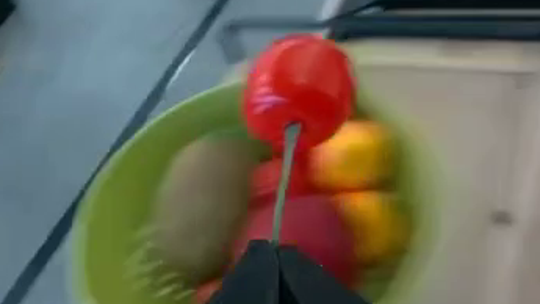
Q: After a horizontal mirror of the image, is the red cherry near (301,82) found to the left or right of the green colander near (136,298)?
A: left
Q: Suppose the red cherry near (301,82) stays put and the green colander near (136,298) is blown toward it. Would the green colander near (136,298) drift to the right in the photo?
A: yes
